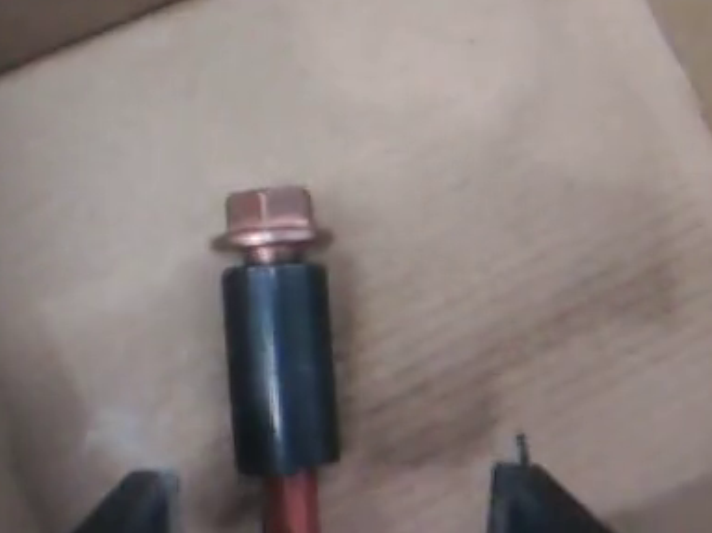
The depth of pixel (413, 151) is 15 centimetres.
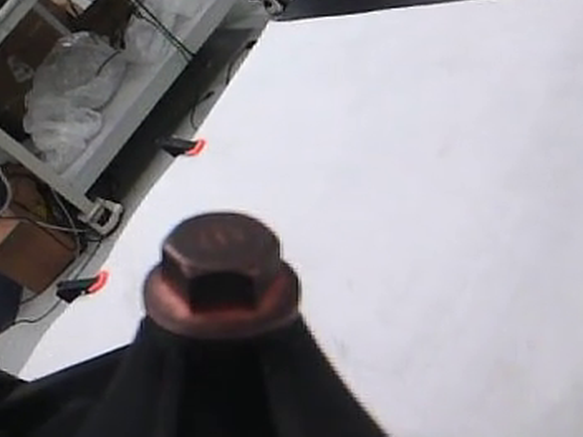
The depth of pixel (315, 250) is 57 centimetres.
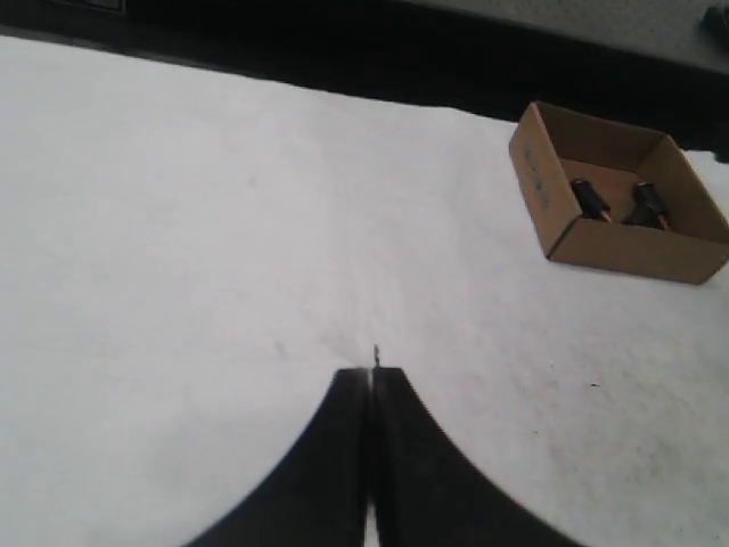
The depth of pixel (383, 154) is 48 centimetres.
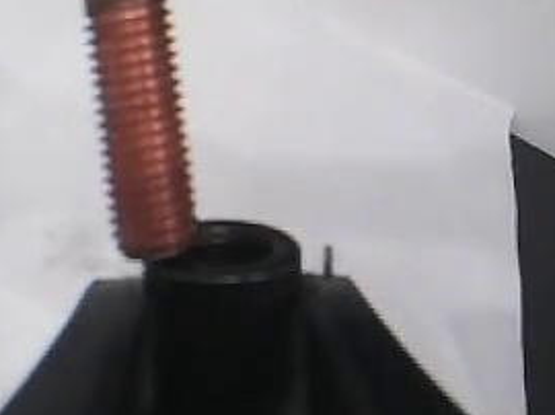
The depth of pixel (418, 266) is 51 centimetres.
